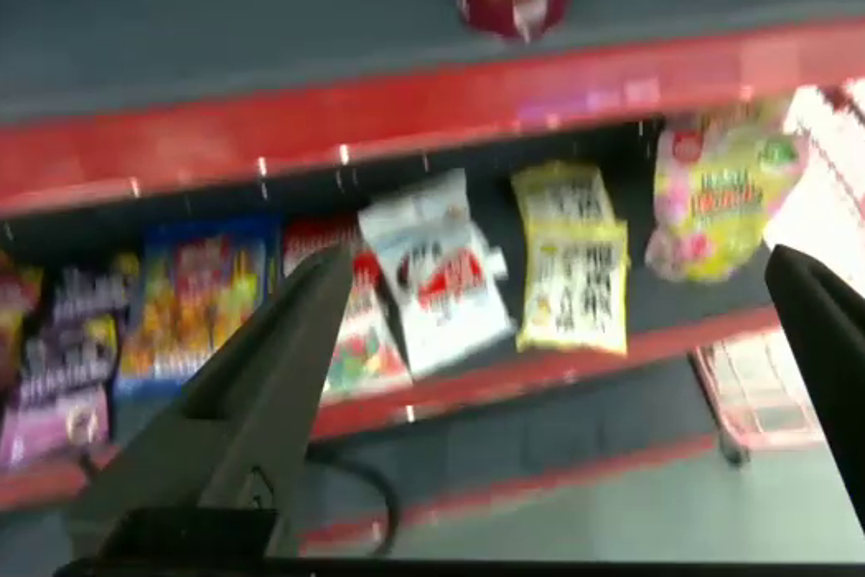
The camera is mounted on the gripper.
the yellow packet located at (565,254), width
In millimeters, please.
Close to 123 mm.
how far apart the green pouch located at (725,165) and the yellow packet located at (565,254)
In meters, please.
That's roughly 0.219 m.
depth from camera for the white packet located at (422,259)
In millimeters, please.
I'd estimate 670 mm.
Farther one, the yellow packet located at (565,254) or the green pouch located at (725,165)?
I'd go with the yellow packet.
